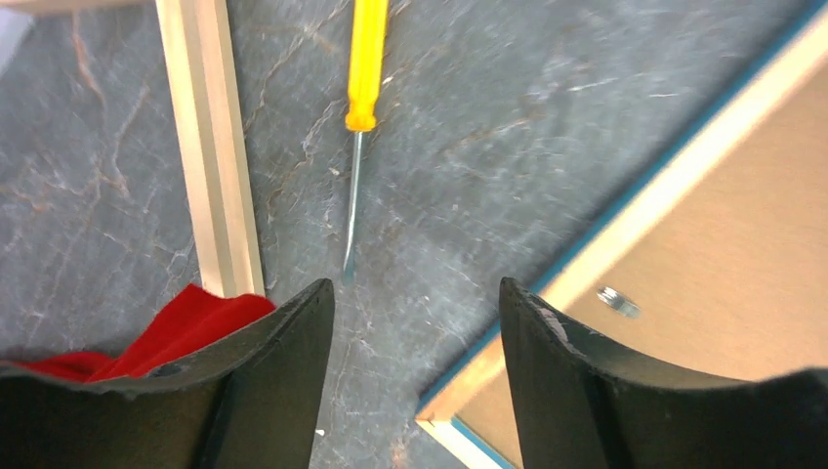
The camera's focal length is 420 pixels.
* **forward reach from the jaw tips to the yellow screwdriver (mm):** 121
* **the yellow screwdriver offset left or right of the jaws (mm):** left 25
